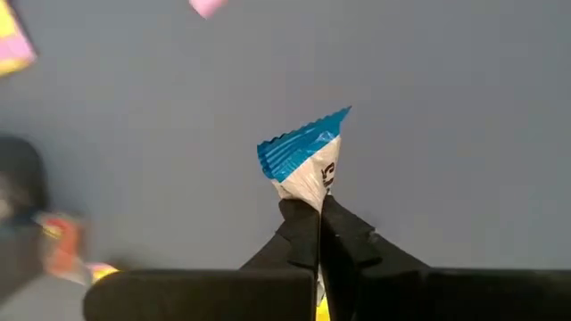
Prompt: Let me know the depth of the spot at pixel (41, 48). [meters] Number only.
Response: 0.208

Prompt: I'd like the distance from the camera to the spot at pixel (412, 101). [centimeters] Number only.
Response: 17.1

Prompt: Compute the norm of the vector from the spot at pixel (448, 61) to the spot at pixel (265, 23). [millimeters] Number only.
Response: 110

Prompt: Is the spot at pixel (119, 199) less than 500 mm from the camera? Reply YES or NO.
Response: YES

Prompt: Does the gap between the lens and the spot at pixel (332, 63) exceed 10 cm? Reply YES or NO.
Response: YES

